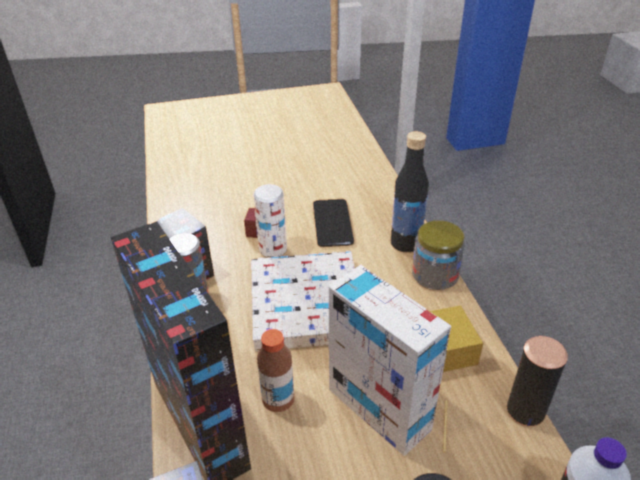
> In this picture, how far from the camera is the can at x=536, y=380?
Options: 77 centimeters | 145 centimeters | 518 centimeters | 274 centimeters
77 centimeters
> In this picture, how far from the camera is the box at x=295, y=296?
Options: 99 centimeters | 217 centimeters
99 centimeters
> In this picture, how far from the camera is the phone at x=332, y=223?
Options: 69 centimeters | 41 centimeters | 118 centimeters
118 centimeters
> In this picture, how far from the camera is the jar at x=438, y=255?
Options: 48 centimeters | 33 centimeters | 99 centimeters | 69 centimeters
99 centimeters
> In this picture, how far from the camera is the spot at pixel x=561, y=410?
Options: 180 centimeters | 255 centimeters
180 centimeters
